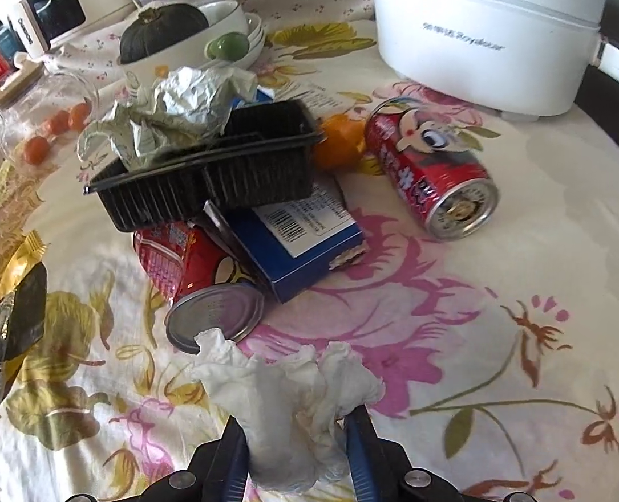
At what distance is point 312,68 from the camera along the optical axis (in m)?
0.34

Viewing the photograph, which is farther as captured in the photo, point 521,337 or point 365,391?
point 521,337

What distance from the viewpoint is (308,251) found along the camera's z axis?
0.18 meters

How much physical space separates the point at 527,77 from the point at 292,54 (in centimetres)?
25.7

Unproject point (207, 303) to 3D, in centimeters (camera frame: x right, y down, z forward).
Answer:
(-4.6, 2.3, 15.4)

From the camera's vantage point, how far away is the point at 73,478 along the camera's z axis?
0.474 ft

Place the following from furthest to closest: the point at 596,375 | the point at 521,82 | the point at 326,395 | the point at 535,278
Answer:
1. the point at 521,82
2. the point at 535,278
3. the point at 596,375
4. the point at 326,395

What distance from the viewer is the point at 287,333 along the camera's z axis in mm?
179

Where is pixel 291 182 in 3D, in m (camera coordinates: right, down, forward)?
(-0.008, -0.031, 0.157)

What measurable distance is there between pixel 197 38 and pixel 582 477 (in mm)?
434

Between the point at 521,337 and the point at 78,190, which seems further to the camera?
the point at 78,190

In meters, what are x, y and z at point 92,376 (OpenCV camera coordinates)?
(-0.140, 0.074, 0.184)

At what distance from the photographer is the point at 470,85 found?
253 millimetres

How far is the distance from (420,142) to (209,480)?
0.602 feet

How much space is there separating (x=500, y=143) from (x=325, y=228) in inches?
7.05

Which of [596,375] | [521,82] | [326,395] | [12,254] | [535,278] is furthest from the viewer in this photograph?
[12,254]

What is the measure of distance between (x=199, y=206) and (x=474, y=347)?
151 mm

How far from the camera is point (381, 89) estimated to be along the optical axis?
0.30m

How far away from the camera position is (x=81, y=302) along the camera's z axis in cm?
22.0

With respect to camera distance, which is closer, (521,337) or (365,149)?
(521,337)

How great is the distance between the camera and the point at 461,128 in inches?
10.35

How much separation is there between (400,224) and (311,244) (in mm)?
63

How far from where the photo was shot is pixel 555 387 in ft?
0.46
